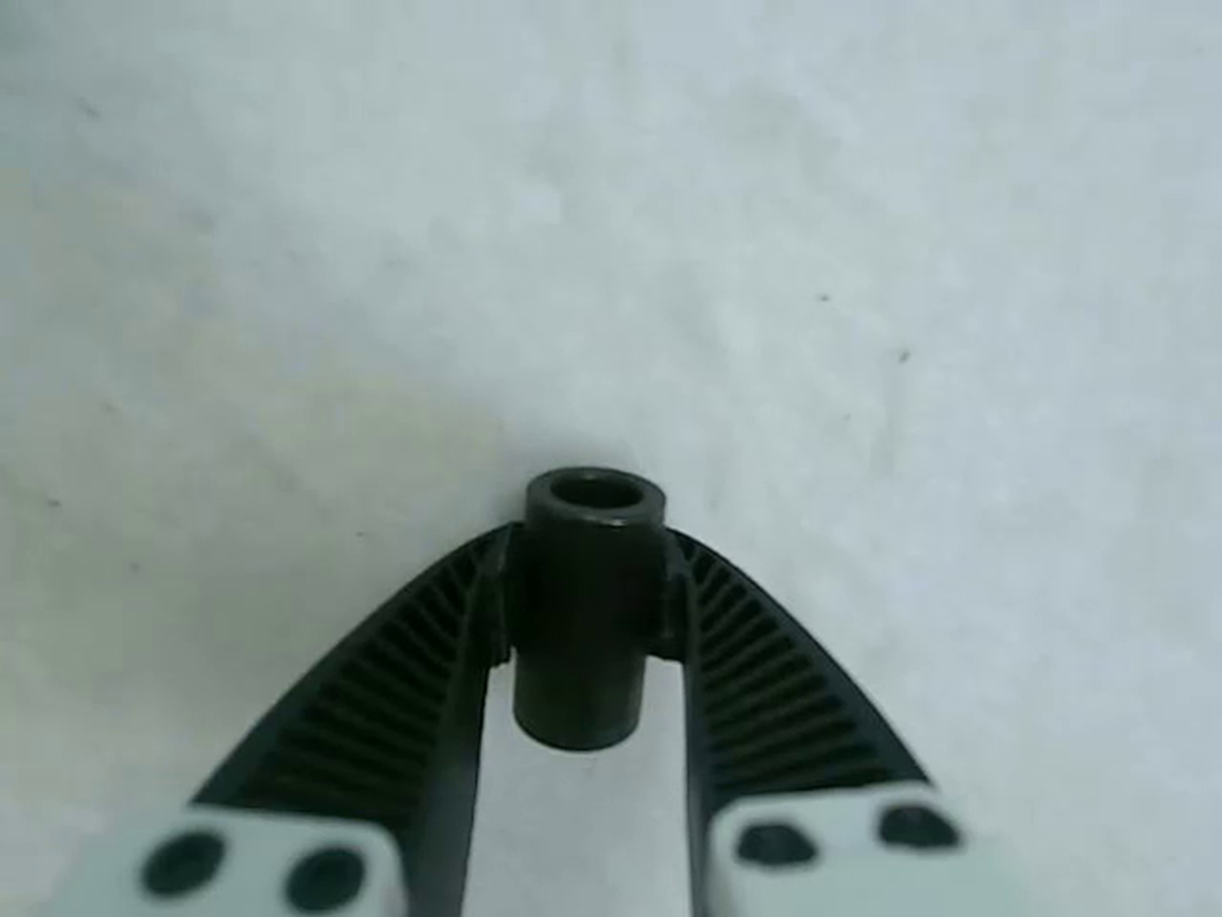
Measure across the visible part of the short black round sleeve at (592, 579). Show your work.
Actual size ≈ 4.1 cm
Edges: (592, 469), (592, 749)
Size in pixels = 749 - 469 = 280 px
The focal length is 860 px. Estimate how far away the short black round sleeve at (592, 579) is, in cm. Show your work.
Depth = focal length × actual size / size in pixels = 860 × 4.1 / 280 = 12.6 cm
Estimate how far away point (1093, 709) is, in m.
0.139
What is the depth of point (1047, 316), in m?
0.122
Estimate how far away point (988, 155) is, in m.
0.116
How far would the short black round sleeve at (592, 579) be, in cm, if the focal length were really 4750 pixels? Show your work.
Depth = focal length × actual size / size in pixels = 4750 × 4.1 / 280 = 69.6 cm
